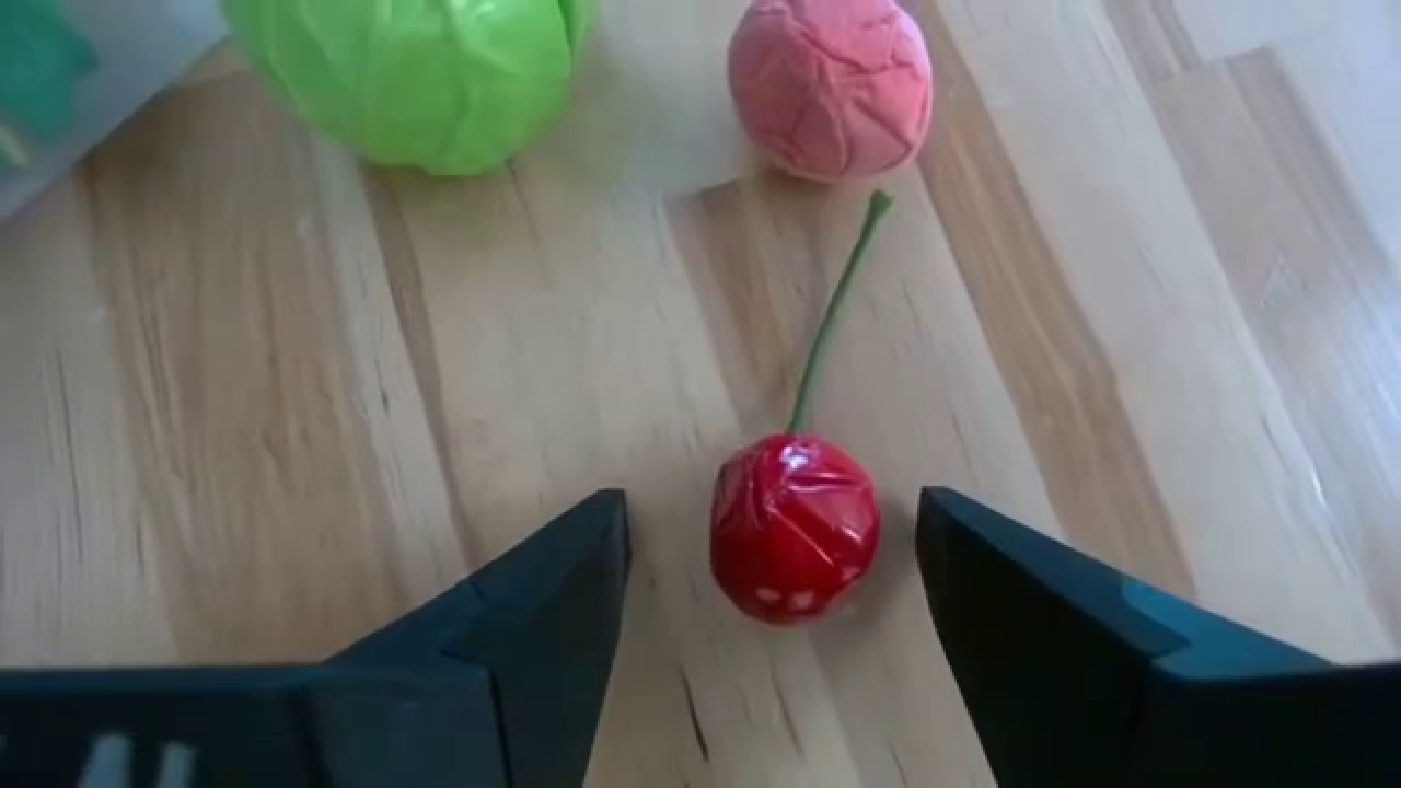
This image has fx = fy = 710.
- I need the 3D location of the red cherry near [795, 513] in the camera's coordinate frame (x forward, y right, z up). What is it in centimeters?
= (9.4, 1.1, -1.5)
